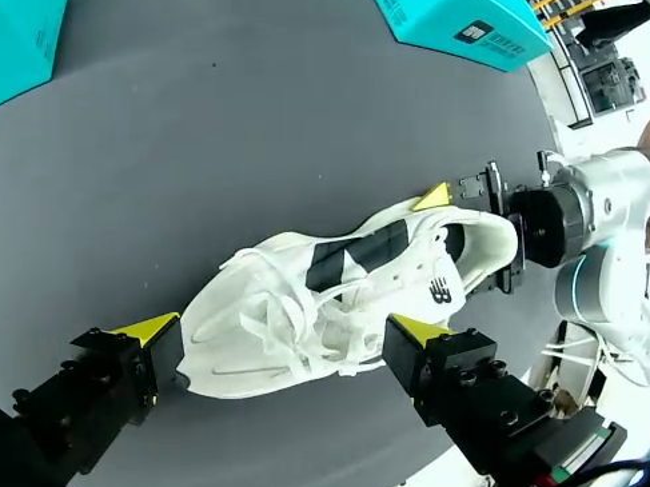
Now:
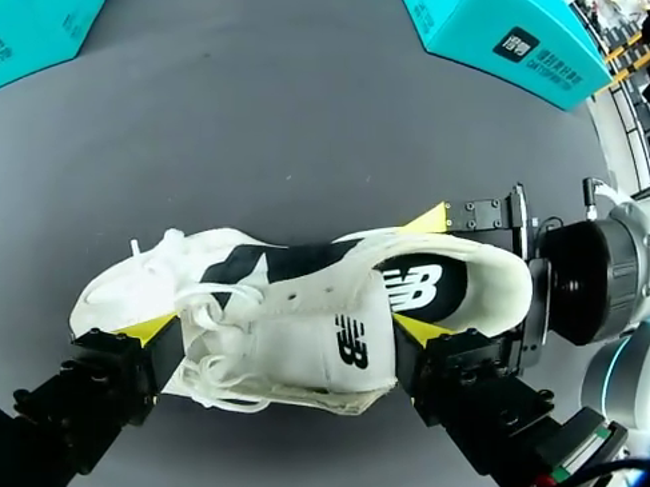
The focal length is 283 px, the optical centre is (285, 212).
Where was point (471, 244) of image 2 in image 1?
[474, 213]
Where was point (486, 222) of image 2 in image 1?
[473, 191]
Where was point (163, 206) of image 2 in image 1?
[212, 224]
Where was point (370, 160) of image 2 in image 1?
[373, 150]
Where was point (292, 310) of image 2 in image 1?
[400, 286]
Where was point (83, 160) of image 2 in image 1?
[103, 196]
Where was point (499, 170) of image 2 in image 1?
[464, 138]
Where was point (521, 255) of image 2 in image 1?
[499, 212]
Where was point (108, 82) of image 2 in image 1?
[104, 103]
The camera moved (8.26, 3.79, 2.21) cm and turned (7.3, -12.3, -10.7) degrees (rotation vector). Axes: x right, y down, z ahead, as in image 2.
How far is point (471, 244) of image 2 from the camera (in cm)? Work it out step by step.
In image 1: (474, 213)
Lens distortion: too large to triangulate
Depth by eye ≈ 12.9 cm
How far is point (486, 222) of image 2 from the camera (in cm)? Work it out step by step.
In image 1: (473, 191)
Lens distortion: too large to triangulate
Depth by eye ≈ 15.5 cm
